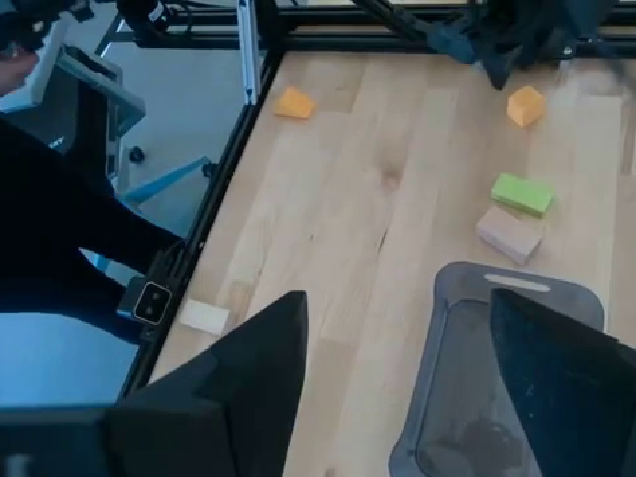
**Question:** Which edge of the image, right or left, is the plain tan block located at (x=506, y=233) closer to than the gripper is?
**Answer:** right

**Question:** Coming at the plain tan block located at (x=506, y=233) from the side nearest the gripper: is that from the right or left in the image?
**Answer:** left

